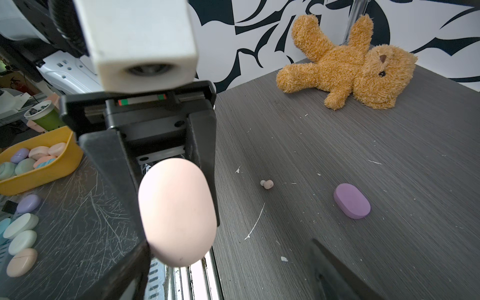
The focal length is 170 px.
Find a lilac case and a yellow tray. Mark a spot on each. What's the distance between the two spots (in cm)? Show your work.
Lilac case: pixel (352, 200), depth ≈ 29.7 cm
Yellow tray: pixel (52, 169), depth ≈ 46.3 cm
Gap across the image ≈ 71.0 cm
Depth gap = 46.3 - 29.7 = 16.6 cm
Total distance = √(gap across the image² + depth gap²) = √(71.0² + 16.6²) = 72.9 cm
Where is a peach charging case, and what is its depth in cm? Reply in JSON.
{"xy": [177, 212], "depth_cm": 9.6}
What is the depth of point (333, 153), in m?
0.387
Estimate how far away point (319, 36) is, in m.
0.457
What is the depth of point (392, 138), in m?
0.380
